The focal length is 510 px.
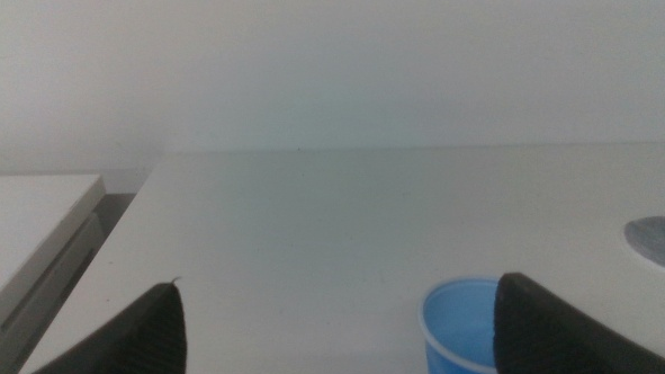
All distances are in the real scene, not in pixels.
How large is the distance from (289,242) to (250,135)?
22.2cm

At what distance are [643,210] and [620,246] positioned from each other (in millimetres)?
79

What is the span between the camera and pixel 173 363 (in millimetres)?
109

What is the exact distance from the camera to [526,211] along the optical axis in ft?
1.643

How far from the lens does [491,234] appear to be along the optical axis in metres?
0.466

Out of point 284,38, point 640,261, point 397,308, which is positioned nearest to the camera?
point 397,308

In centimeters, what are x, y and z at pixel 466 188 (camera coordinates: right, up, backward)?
(14.3, -0.2, -54.6)

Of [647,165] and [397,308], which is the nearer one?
[397,308]

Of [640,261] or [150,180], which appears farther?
[150,180]

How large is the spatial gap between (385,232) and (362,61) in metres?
0.225

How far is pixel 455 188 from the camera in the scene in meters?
0.546

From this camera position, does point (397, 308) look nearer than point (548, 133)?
Yes

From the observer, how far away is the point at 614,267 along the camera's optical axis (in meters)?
0.417

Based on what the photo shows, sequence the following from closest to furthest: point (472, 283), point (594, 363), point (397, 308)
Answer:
point (594, 363), point (472, 283), point (397, 308)

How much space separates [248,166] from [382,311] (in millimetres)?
297

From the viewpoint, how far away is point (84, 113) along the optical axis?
629mm

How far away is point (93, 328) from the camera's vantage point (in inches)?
14.52

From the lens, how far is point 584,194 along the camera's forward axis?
52.8cm

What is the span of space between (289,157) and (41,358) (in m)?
0.358

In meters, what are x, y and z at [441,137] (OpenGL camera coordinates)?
(0.138, 0.062, -0.643)

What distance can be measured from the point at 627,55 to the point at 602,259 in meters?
0.299

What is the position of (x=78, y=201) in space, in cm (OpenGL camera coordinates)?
(-27.7, -1.5, -55.5)

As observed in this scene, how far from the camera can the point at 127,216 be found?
1.691 ft
